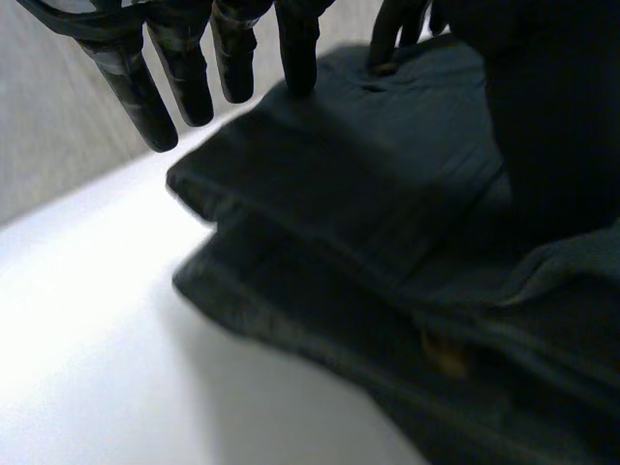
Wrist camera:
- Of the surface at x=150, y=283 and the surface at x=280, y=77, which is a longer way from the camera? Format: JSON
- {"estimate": "surface at x=280, y=77"}
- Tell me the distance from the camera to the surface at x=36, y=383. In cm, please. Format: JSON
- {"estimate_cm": 27.1}
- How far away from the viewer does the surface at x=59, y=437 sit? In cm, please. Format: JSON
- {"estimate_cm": 23.7}
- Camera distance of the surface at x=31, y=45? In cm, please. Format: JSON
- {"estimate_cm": 45.7}
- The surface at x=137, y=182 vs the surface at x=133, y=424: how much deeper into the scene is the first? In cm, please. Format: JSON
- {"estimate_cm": 25.6}
